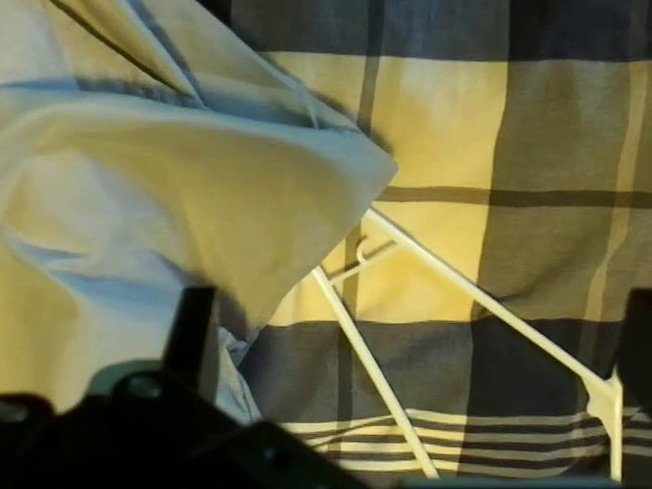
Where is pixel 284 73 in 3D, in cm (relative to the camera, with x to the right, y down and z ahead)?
(-2.2, -8.9, 38.7)

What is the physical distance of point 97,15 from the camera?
1.124ft

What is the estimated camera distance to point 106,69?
1.144ft

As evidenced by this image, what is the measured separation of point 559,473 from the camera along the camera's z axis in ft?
1.556

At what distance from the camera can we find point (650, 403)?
0.154 meters

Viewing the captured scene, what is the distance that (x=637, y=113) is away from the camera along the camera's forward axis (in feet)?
1.436

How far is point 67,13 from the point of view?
0.338 m

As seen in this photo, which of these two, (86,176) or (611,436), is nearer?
(86,176)

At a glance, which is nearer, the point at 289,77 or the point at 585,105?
the point at 289,77

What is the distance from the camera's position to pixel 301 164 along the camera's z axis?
37.2 centimetres

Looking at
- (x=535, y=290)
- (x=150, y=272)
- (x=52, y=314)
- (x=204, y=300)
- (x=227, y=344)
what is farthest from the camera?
(x=535, y=290)

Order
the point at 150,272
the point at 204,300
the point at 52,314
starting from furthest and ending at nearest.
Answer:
the point at 150,272 → the point at 52,314 → the point at 204,300

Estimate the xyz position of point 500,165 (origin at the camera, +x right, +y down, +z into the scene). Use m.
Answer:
(0.099, -0.045, 0.436)

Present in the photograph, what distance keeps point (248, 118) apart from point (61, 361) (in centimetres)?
14.3

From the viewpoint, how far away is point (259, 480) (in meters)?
0.087

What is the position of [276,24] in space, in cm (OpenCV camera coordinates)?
(-2.7, -11.6, 39.3)

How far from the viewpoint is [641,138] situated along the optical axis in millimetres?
441

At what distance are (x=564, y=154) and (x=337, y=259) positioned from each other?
14.3 cm

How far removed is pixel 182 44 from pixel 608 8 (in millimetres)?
236

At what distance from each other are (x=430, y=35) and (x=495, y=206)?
10.5 cm

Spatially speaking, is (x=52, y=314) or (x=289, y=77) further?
(x=289, y=77)

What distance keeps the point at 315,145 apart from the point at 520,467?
0.801ft

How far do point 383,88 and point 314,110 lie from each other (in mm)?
45
